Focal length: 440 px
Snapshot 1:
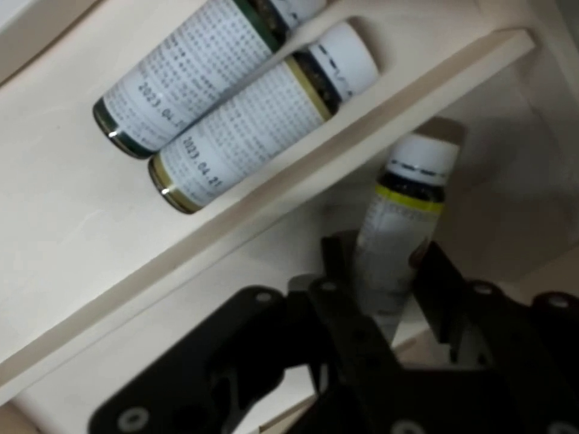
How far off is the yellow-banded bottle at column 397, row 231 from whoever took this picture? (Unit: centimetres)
14.2
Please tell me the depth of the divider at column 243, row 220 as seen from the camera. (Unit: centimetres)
15.0
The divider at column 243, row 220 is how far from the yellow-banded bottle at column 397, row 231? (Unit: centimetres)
5.1
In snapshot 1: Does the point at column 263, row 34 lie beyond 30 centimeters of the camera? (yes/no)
No.
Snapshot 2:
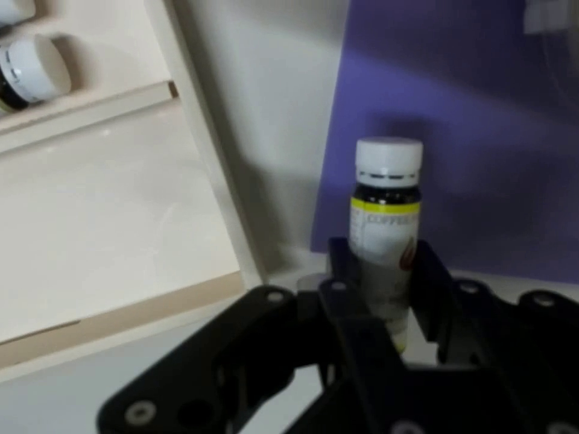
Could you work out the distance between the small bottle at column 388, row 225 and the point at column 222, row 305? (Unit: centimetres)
9.7
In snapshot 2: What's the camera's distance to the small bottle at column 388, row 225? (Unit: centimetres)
14.6
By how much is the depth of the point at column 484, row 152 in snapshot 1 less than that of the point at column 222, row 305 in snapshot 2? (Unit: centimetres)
5.3
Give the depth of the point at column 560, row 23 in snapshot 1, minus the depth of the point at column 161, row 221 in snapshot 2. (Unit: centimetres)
-6.7
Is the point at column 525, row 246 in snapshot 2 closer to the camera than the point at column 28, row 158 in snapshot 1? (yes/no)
No.
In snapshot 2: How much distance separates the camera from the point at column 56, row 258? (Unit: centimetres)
19.6
